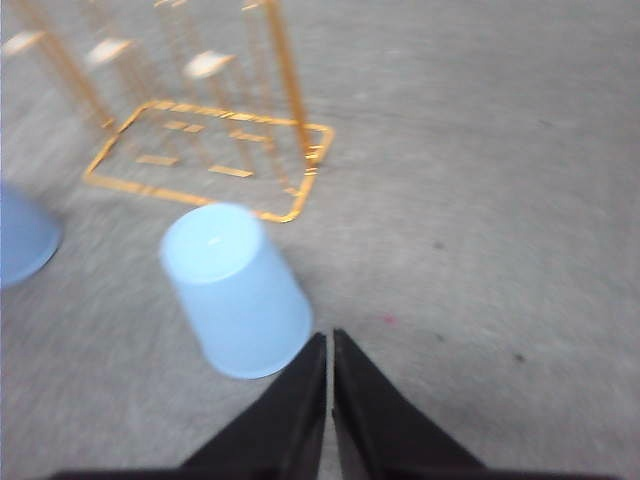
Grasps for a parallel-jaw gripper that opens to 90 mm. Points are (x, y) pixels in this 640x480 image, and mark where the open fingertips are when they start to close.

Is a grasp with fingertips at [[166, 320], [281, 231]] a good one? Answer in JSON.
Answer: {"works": true}

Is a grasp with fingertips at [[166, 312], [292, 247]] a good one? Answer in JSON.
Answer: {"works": true}

